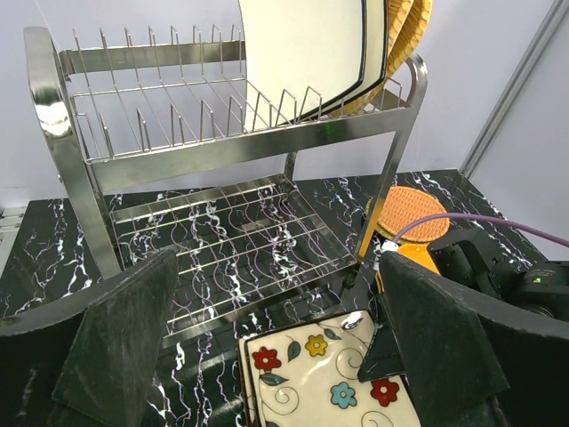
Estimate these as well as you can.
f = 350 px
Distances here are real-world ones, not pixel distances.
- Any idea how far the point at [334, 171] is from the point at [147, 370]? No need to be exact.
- 0.83 meters
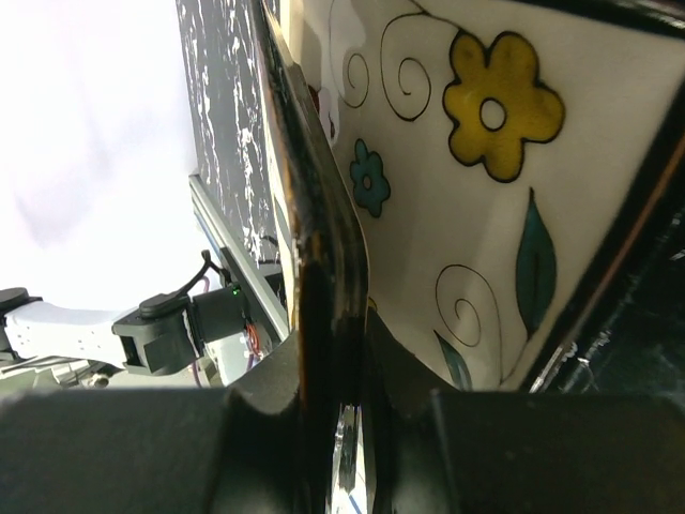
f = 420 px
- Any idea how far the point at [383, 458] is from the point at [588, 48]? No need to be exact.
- 0.10 meters
